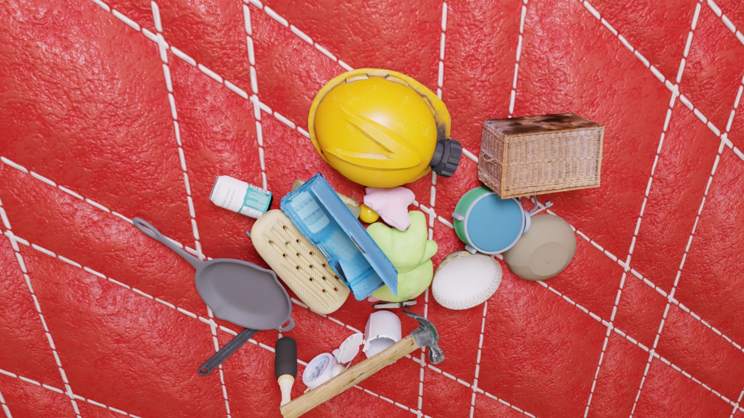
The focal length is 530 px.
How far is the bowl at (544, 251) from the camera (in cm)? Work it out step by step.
Opposite edges: (565, 220), (521, 278)
Real size ≈ 14.8 cm
Apparent size = sqrt((565 - 521)^2 + (278 - 220)^2) = 73 px
Depth = focal length * real size / apparent size = 530 * 14.8 / 73 = 107.5 cm
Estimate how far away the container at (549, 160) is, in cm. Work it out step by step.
Opposite edges: (477, 162), (602, 151)
Real size ≈ 22.2 cm
Apparent size = sqrt((602 - 477)^2 + (162 - 151)^2) = 125 px
Depth = focal length * real size / apparent size = 530 * 22.2 / 125 = 94.1 cm
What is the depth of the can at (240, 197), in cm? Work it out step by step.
Opposite edges: (212, 187), (269, 208)
Real size ≈ 10.5 cm
Apparent size = sqrt((269 - 212)^2 + (208 - 187)^2) = 61 px
Depth = focal length * real size / apparent size = 530 * 10.5 / 61 = 91.2 cm
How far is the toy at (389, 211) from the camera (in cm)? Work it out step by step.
Opposite edges: (363, 200), (414, 200)
Real size ≈ 9.2 cm
Apparent size = 414 - 363 = 51 px
Depth = focal length * real size / apparent size = 530 * 9.2 / 51 = 95.6 cm
